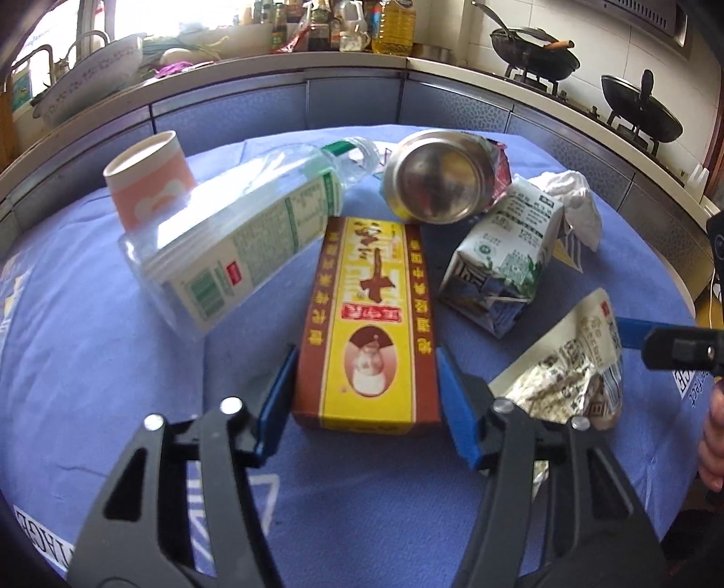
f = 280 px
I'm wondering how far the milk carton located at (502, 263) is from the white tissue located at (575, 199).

~13.4 cm

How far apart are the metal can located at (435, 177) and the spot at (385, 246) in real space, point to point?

~4.9 cm

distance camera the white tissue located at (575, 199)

~18.0 cm

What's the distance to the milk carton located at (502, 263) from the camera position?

~13.0 cm

